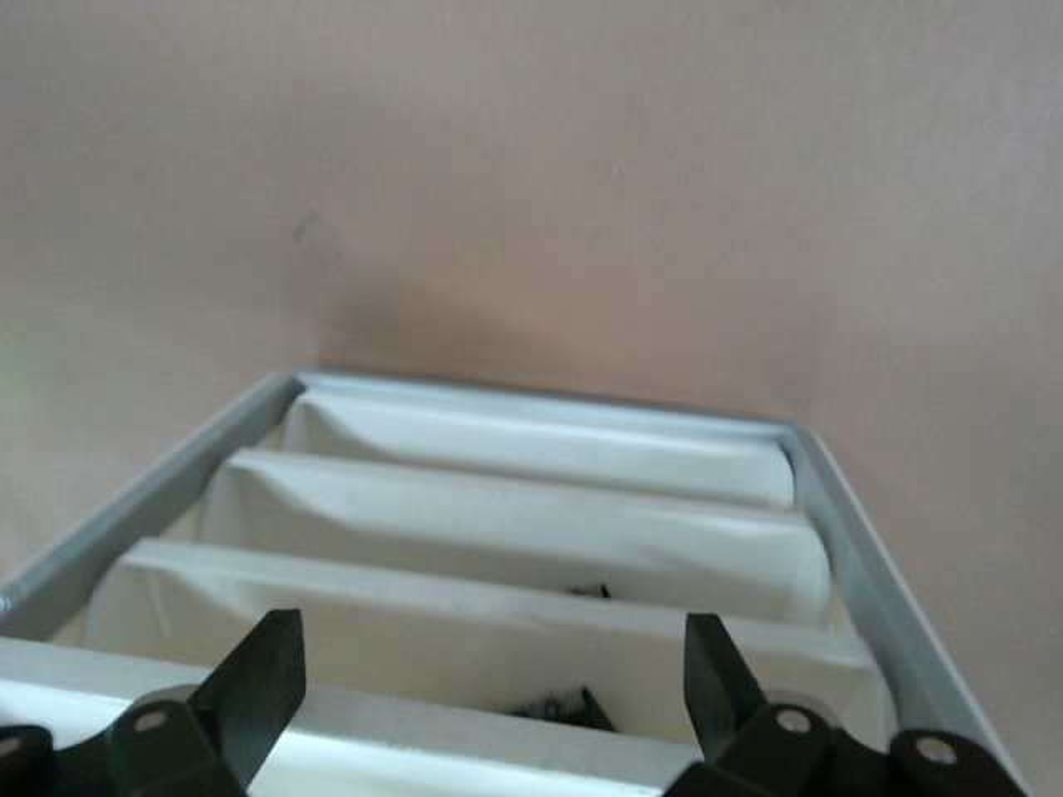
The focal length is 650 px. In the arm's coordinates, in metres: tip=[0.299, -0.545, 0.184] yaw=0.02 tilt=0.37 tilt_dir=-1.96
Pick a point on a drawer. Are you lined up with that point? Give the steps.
Drawer: pixel (497, 625)
Where the gripper would land: (571, 373)
Error right in the picture ~ -0.009 m
Error up in the picture ~ -0.028 m
Picture right, in the arm's axes = (cos(yaw), sin(yaw)) = (cos(0.02), sin(0.02)) = (1.000, 0.020)
Picture up, in the arm's axes = (-sin(yaw), cos(yaw)) = (-0.020, 1.000)
Move = error right * picture right + error up * picture up = -0.009 * (1.000, 0.020) + (-0.028) * (-0.020, 1.000) = (-0.008, -0.028) m
Target = tip + move = (0.299, -0.545) + (-0.008, -0.028) = (0.291, -0.573) m
Length of the move = sqrt((-0.008)**2 + (-0.028)**2) = 0.029 m
Lined up (within 0.02 m)? 0.029 >= 0.02, so no
